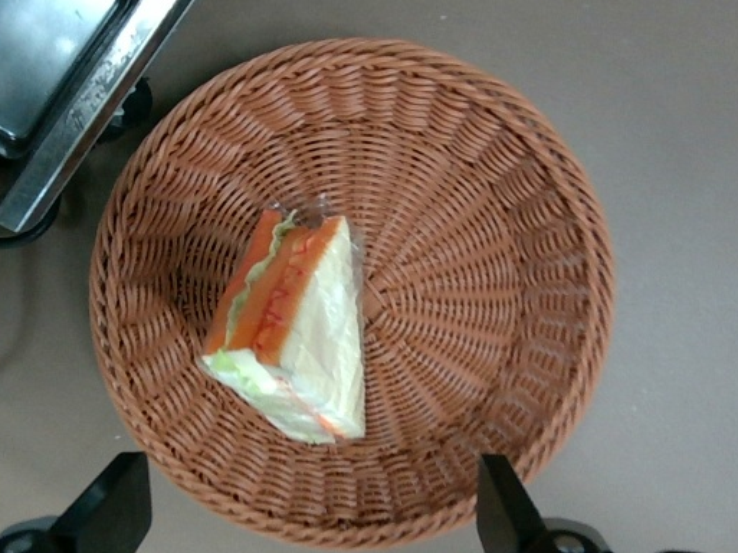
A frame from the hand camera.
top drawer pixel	top drawer not found
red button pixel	not visible
